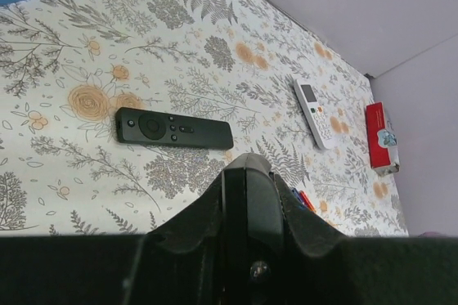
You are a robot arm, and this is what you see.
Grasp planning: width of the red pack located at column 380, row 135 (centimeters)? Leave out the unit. 6.4
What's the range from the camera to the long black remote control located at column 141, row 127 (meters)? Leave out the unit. 0.334
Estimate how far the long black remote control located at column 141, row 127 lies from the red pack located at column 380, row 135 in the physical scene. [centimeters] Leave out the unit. 60.0
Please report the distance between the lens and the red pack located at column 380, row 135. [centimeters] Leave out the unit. 76.4
